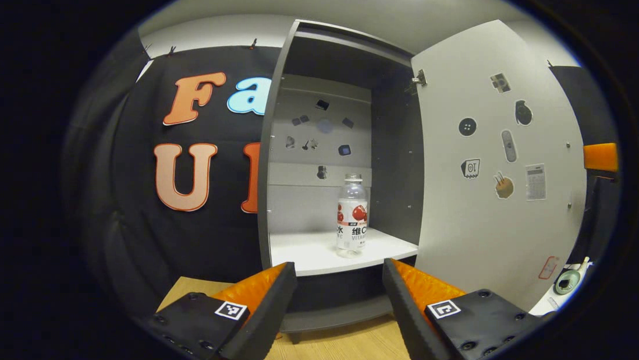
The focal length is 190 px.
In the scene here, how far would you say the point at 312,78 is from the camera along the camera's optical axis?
63.2 centimetres

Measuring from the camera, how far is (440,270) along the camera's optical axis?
295 mm

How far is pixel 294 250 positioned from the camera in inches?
15.99

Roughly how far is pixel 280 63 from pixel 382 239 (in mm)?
542

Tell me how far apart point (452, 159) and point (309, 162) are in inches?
17.16

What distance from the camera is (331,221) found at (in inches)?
24.37

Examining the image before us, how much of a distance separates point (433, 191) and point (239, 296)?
1.363 feet

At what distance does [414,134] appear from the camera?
438 mm

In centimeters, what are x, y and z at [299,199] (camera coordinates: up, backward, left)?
(-7.2, -59.9, 6.6)

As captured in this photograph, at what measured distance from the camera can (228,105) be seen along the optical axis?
699mm

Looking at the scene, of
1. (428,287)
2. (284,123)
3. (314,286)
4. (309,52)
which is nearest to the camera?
(428,287)

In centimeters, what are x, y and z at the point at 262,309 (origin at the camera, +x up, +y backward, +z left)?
(-8.3, -7.7, 3.5)

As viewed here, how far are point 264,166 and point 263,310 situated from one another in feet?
0.753

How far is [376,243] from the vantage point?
445 mm

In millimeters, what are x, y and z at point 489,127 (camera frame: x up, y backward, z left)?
(108, -211, -301)

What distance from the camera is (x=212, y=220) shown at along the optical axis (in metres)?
0.650

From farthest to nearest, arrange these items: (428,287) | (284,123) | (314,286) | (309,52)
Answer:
(284,123)
(314,286)
(309,52)
(428,287)

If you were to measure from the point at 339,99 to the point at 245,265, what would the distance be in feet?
2.844

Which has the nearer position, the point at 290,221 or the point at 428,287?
the point at 428,287

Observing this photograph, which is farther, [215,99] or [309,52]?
[215,99]

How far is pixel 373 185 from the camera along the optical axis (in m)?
0.637

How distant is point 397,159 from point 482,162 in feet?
0.934

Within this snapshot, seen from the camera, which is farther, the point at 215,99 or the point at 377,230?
the point at 215,99
